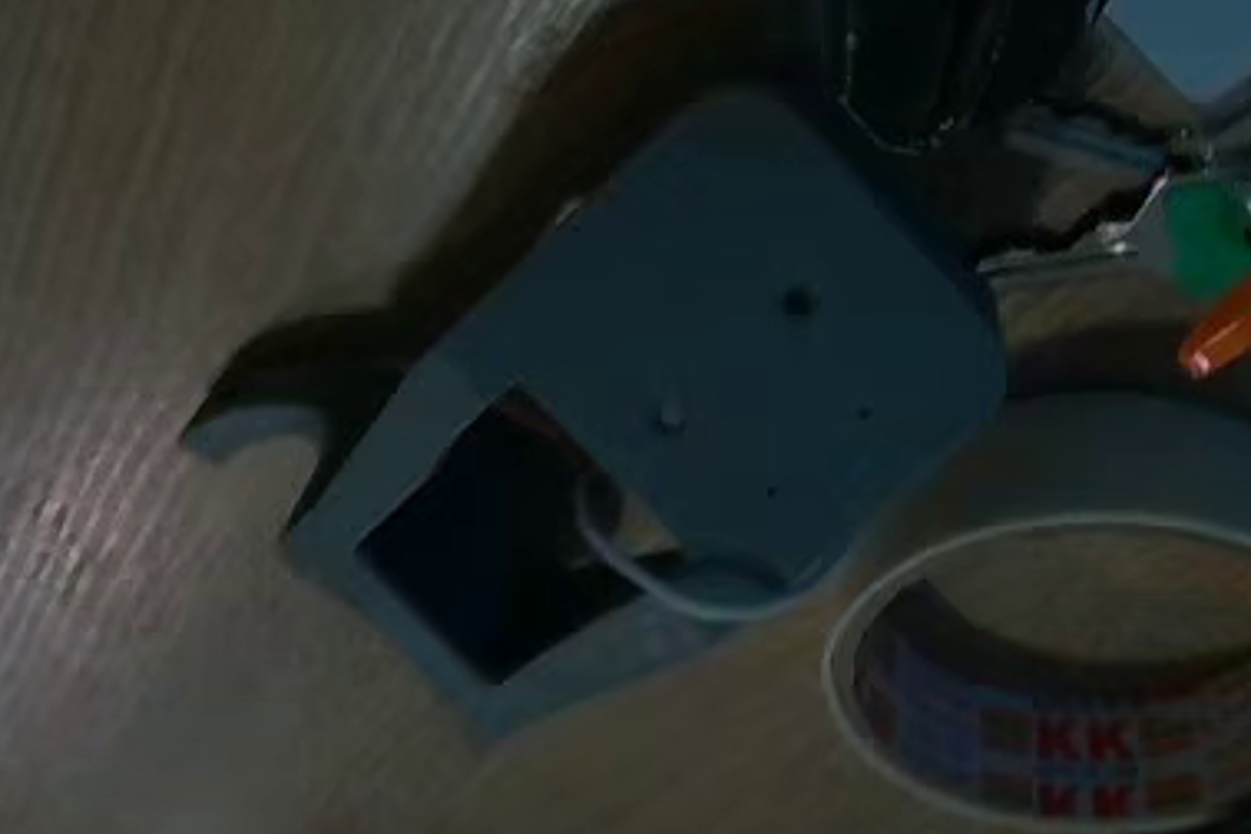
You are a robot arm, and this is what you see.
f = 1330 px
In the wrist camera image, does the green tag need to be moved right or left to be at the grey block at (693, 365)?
left
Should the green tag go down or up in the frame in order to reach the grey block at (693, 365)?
down
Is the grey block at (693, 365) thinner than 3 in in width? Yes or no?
yes
